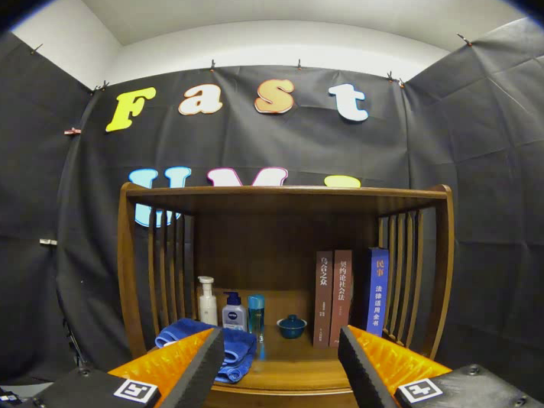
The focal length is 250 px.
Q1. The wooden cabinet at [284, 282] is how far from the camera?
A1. 26.8in

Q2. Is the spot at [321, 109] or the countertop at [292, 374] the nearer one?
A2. the countertop at [292, 374]

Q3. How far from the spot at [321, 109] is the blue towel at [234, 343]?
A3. 46.7in

